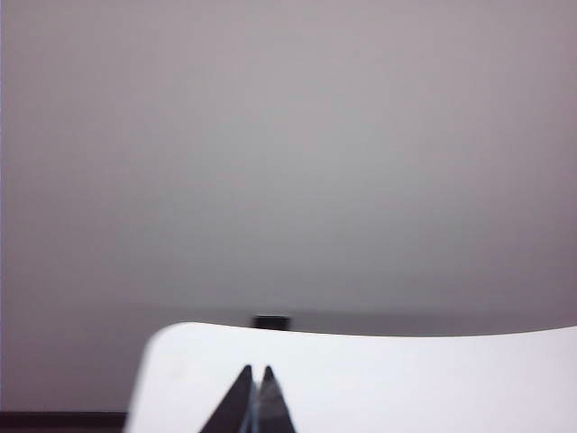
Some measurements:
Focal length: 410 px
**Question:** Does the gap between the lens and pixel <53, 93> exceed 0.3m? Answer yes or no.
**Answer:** Yes.

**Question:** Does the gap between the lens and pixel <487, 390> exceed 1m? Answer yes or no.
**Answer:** No.

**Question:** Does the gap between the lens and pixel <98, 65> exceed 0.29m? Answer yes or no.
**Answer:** Yes.

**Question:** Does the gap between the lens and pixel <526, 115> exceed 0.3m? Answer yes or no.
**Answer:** Yes.

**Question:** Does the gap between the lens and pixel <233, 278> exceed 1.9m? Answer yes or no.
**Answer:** No.

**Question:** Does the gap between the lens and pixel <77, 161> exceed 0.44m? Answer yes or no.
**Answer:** Yes.

